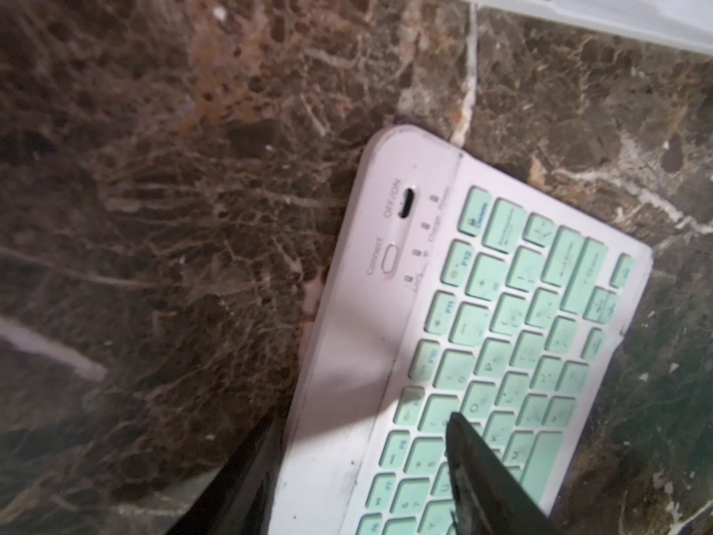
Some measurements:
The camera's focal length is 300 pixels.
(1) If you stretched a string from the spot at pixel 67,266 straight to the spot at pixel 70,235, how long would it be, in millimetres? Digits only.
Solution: 7
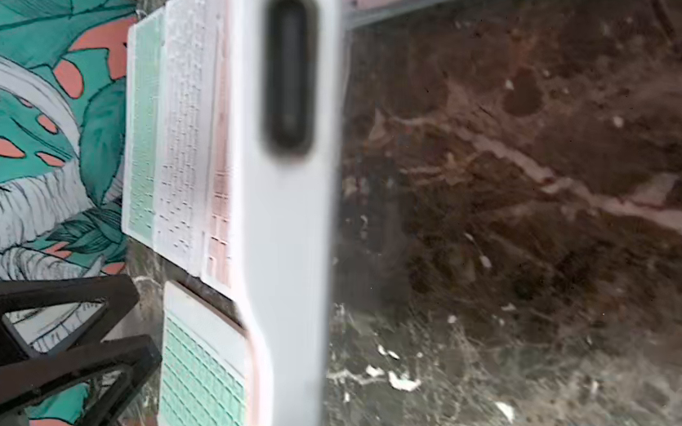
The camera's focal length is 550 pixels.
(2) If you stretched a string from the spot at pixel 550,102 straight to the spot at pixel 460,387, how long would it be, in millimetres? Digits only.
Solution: 111
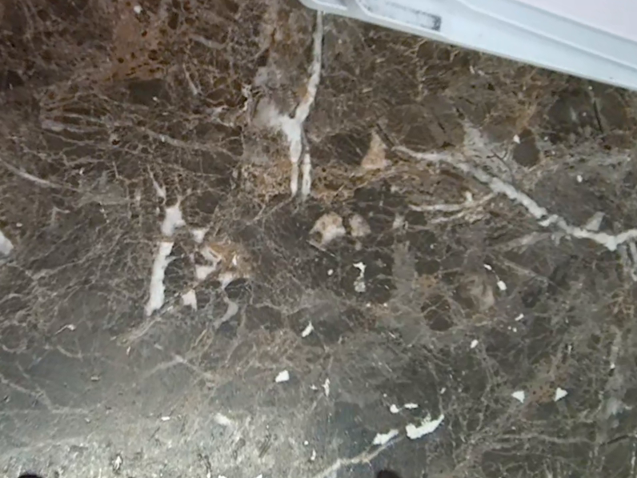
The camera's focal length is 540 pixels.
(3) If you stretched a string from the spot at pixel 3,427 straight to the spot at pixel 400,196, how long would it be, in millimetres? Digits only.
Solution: 178
